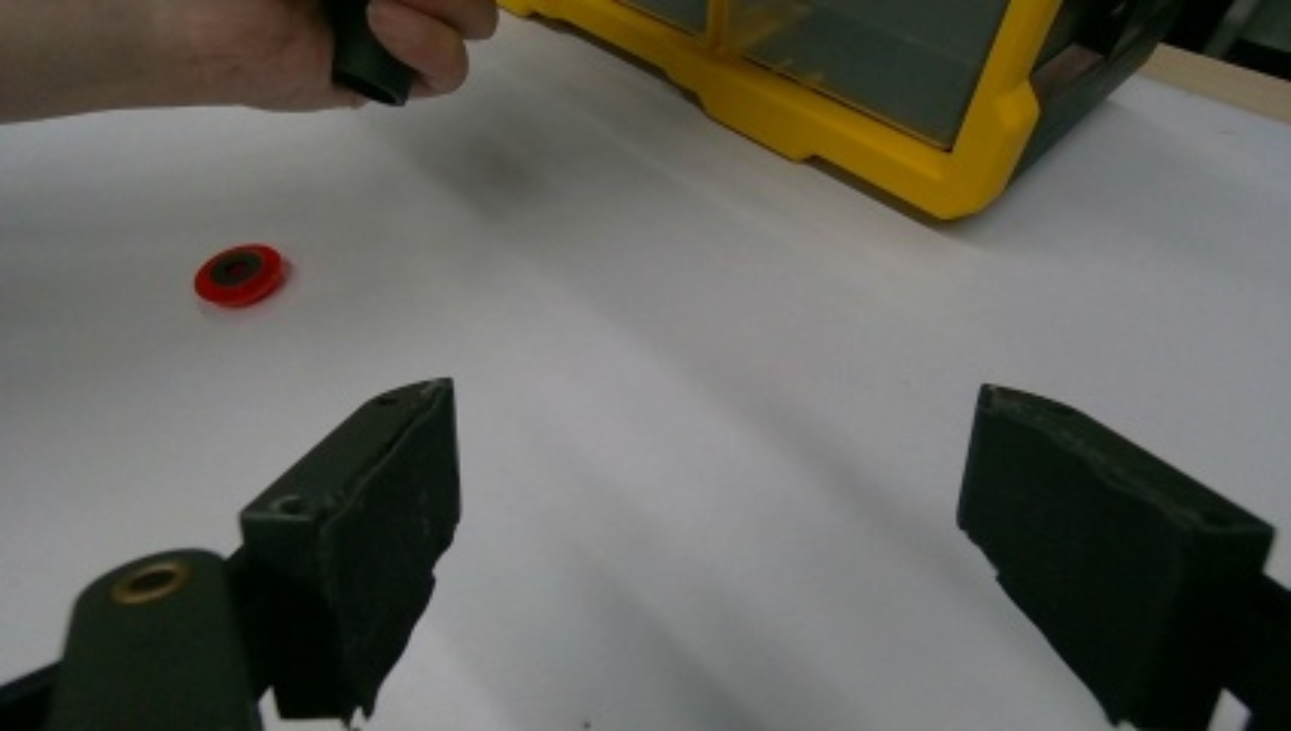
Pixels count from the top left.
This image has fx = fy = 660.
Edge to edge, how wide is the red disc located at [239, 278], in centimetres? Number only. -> 3.0
